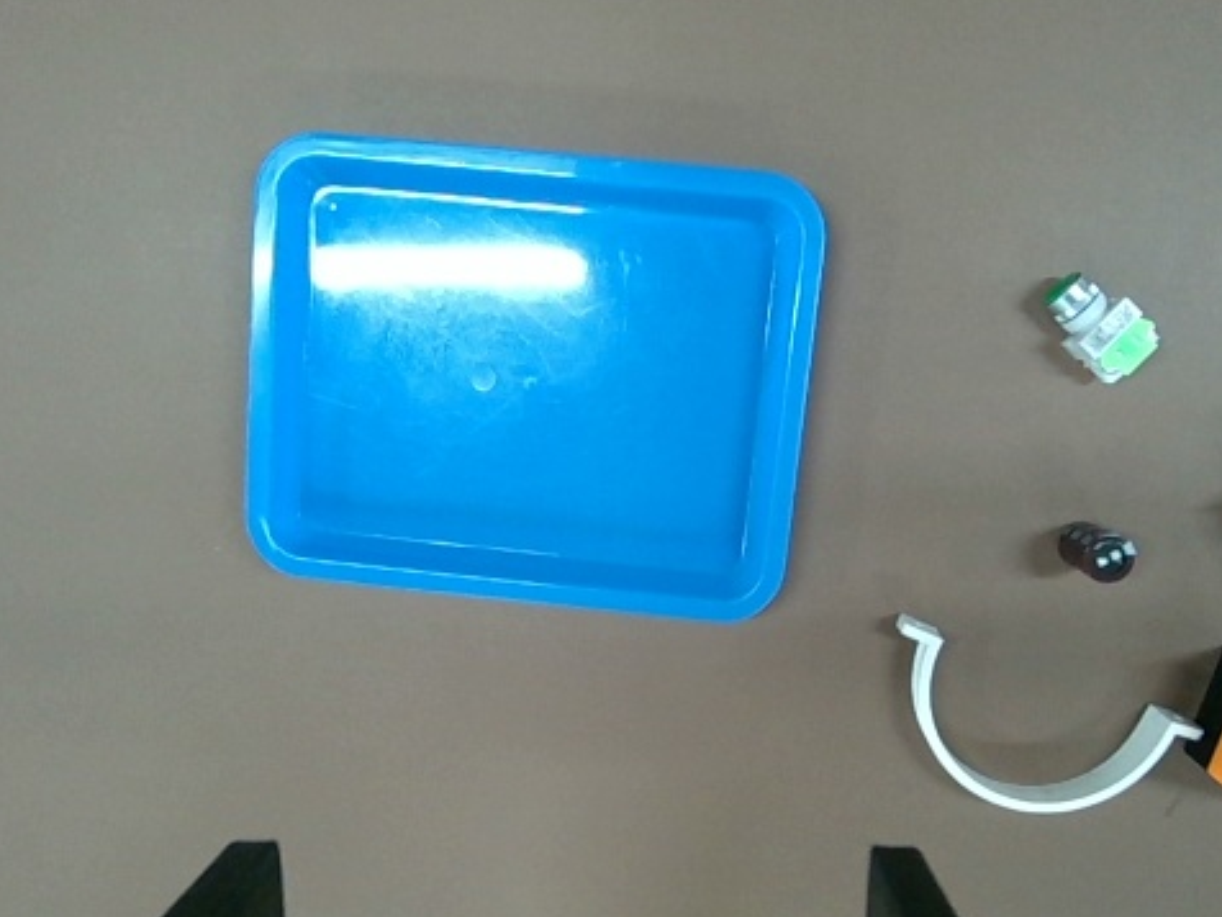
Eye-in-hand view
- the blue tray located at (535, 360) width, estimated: 13.1 inches
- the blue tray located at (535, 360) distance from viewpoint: 24.2 inches
